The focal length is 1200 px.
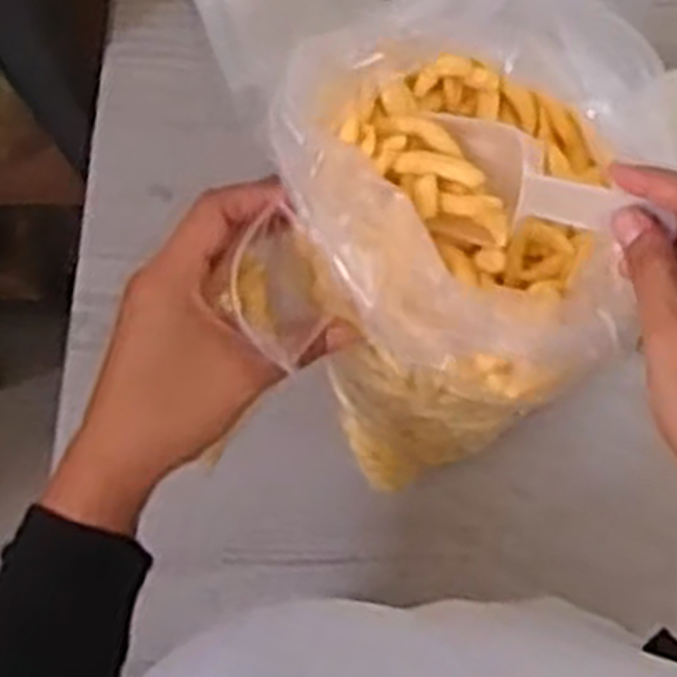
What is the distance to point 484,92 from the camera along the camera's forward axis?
23.38 inches

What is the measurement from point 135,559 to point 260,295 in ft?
0.429

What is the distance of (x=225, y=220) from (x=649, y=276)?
0.603 feet

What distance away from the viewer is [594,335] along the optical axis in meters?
0.500

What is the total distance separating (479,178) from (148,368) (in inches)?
6.96

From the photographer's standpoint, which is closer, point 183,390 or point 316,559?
point 183,390

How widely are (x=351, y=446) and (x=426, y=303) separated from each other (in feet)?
0.730

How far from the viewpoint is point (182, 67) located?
32.58 inches

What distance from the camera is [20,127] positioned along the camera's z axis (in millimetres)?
1071

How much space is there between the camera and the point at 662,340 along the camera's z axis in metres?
0.456

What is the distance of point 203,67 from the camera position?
32.62 inches

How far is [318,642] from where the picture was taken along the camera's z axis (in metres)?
0.353

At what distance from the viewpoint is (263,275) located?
1.858ft

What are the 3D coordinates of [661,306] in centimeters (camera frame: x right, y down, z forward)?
(12.6, -1.2, 46.2)

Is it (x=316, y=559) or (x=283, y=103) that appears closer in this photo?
(x=283, y=103)

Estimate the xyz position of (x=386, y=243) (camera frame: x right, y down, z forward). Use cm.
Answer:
(2.1, -4.2, 52.9)

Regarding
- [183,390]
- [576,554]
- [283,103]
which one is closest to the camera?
[283,103]

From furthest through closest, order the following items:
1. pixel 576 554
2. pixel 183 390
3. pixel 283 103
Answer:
1. pixel 576 554
2. pixel 183 390
3. pixel 283 103

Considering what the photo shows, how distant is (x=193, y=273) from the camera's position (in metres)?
0.514

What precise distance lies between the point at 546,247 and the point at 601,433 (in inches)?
7.97

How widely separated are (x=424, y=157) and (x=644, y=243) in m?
0.127

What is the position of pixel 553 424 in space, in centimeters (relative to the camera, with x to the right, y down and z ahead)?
(13.2, 5.3, 74.0)
